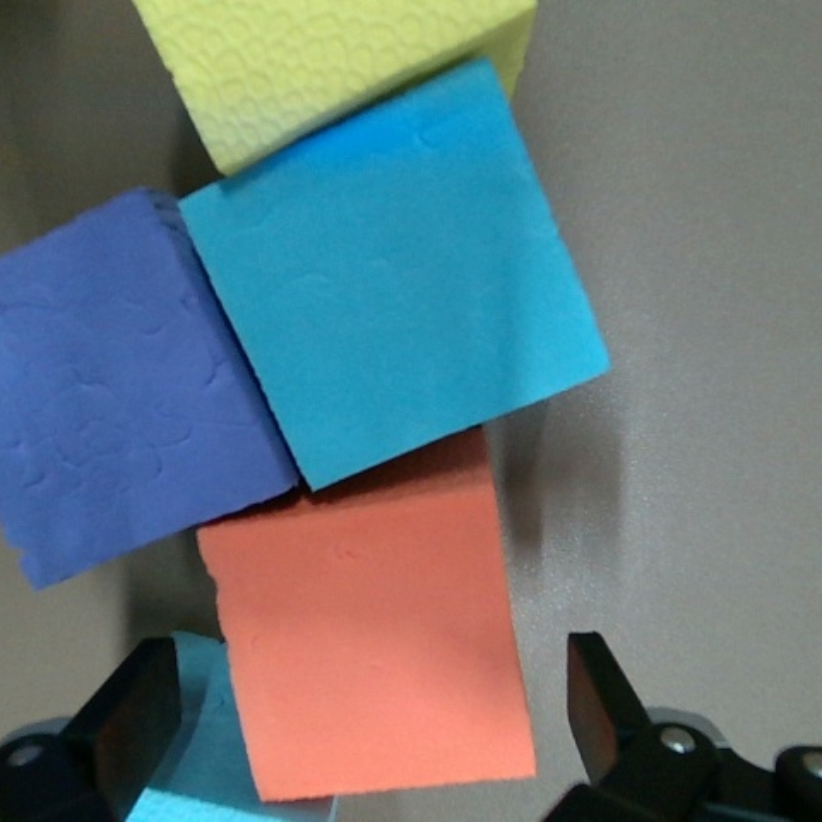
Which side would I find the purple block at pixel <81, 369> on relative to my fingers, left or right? left
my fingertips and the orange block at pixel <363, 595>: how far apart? 45 millimeters
